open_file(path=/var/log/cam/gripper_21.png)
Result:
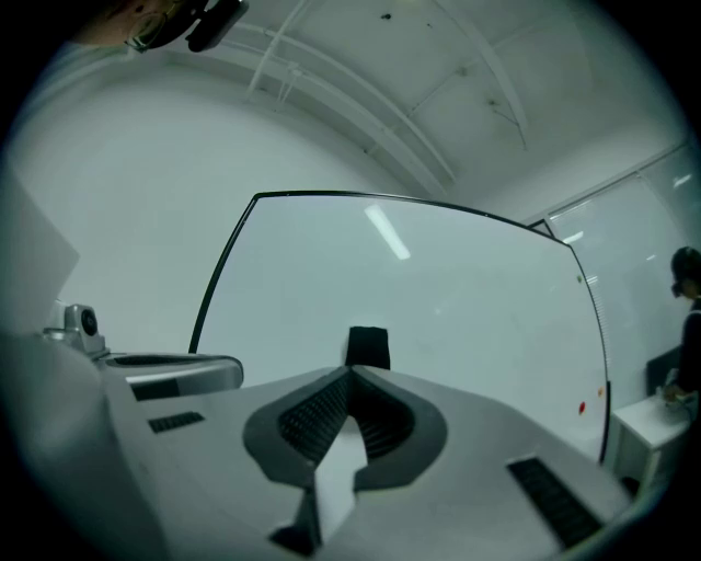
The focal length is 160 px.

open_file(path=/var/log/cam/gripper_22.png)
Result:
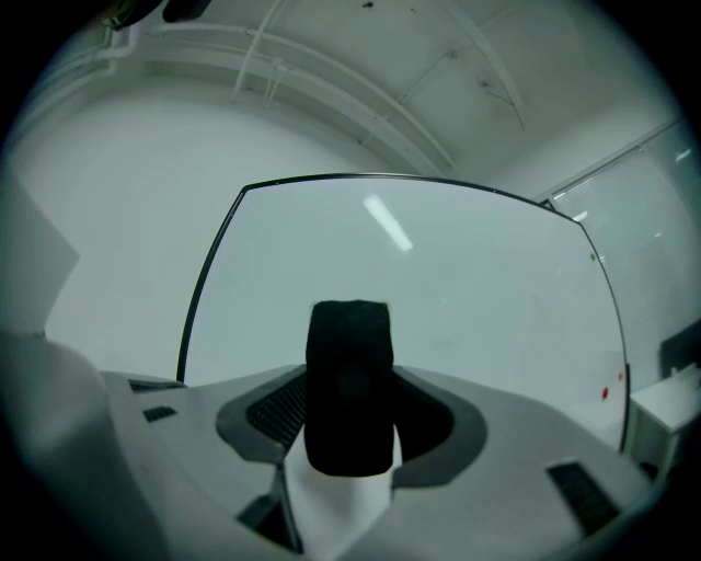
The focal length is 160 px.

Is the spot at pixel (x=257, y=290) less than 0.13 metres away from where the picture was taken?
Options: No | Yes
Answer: No
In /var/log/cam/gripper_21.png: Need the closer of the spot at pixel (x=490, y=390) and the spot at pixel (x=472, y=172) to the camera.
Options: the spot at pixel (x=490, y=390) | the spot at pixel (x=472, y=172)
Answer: the spot at pixel (x=490, y=390)
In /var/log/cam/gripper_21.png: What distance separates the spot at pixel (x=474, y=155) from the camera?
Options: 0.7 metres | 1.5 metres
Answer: 1.5 metres
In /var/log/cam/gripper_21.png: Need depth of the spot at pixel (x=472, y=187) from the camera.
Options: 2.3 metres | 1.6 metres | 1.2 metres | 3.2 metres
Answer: 1.6 metres
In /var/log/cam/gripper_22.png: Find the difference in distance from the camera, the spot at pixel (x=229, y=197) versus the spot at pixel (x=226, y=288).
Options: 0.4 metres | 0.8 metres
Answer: 0.4 metres
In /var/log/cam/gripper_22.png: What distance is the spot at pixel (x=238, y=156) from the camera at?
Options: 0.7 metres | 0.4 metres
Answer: 0.7 metres
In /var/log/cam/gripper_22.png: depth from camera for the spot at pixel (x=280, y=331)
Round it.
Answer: 0.2 metres
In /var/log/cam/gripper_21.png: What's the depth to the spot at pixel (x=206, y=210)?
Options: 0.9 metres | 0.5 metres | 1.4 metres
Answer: 0.5 metres
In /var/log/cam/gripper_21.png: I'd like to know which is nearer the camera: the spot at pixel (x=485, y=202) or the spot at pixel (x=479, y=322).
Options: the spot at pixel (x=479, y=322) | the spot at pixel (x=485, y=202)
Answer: the spot at pixel (x=479, y=322)
